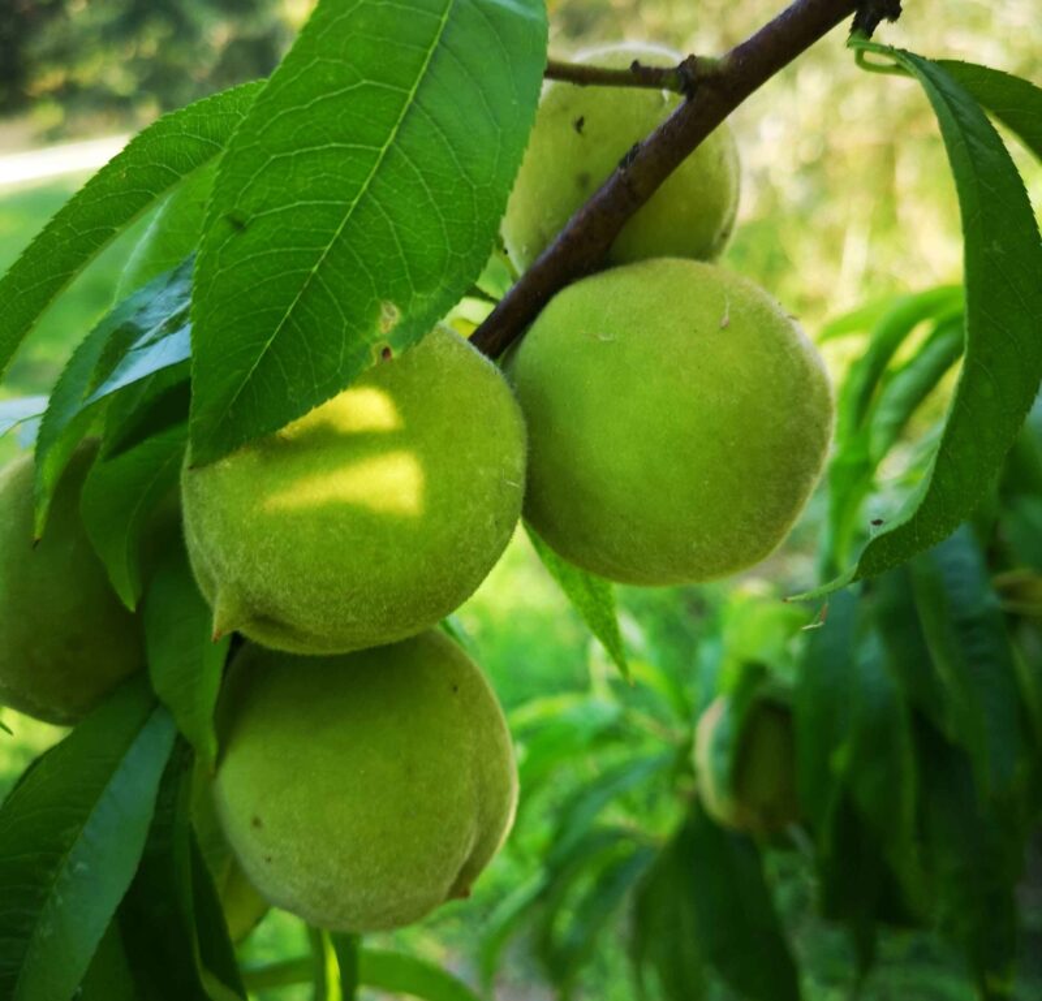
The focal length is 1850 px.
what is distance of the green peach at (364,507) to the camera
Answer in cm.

28.0 cm.

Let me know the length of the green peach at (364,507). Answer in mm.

It's about 56 mm long.

